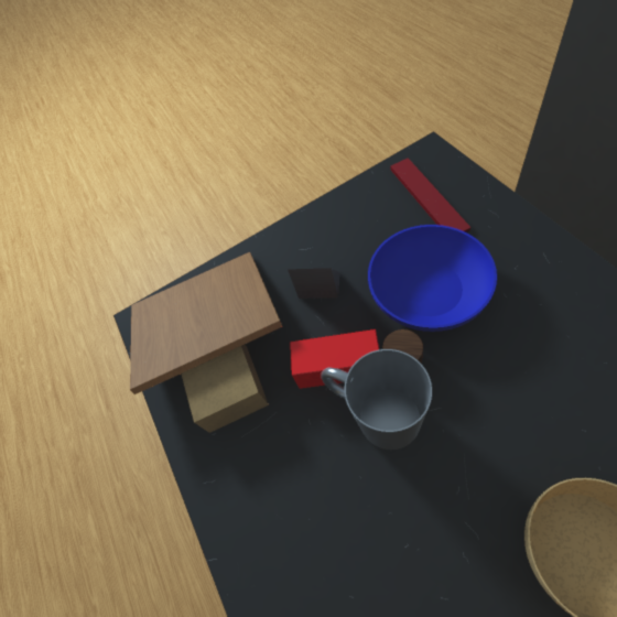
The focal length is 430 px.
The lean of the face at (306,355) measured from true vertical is 90 deg.
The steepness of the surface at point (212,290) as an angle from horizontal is 19 deg.
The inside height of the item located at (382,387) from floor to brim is 8.8 cm.
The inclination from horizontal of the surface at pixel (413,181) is 1 deg.
